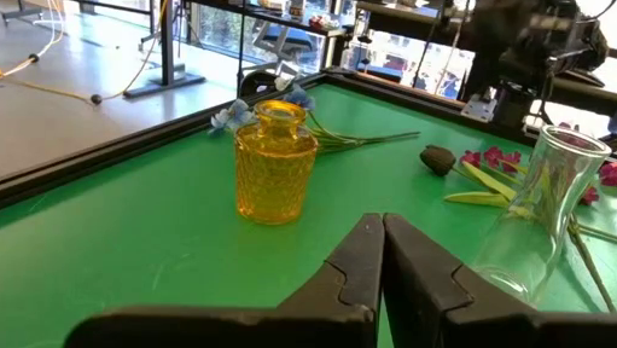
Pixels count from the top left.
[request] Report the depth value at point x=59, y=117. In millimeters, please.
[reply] About 2354 millimeters
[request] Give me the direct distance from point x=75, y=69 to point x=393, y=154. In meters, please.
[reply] About 3.237 meters
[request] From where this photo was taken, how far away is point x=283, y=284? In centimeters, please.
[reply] About 29.9 centimeters
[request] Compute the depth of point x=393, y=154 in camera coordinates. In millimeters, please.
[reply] About 538 millimeters
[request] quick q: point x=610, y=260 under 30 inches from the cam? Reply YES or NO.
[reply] YES
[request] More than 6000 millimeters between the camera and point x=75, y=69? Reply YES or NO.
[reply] NO
